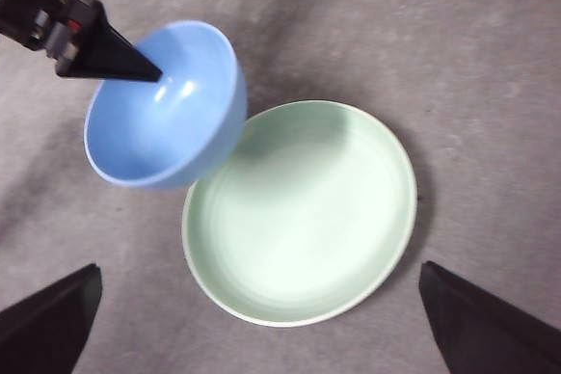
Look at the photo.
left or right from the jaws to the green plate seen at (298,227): right
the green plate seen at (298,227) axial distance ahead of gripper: 226 mm
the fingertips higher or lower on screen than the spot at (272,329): higher
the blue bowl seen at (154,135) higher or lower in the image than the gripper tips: higher
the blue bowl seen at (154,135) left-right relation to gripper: left
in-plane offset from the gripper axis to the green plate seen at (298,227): right 32 mm and down 107 mm
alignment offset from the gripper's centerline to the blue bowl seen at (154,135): left 97 mm and down 40 mm
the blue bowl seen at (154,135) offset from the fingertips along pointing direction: 278 mm
